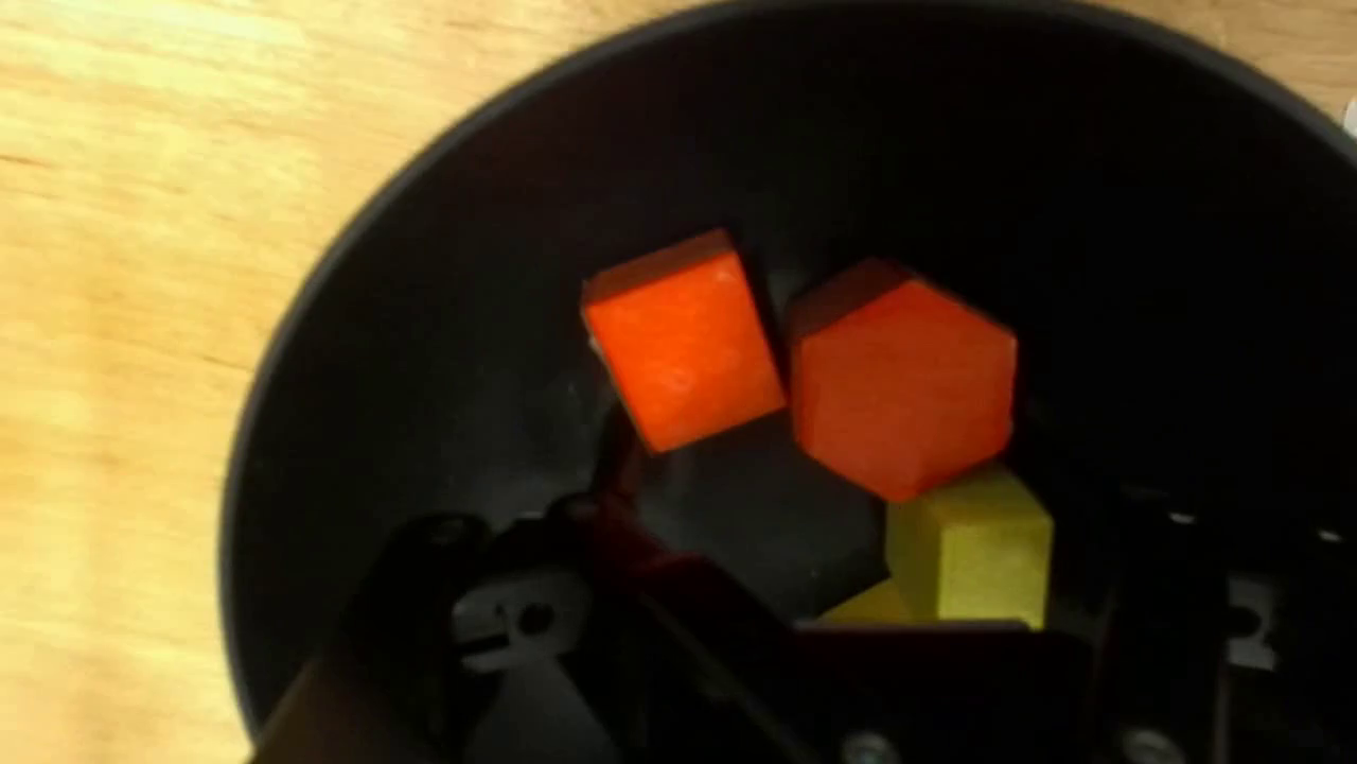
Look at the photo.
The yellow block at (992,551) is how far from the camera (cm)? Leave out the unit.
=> 13.2
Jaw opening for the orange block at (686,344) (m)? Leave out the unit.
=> 0.028
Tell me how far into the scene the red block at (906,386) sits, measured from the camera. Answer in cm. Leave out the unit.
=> 13.2
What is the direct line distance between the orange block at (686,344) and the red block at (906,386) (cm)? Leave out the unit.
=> 3.8
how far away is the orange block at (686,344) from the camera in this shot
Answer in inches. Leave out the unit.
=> 5.3
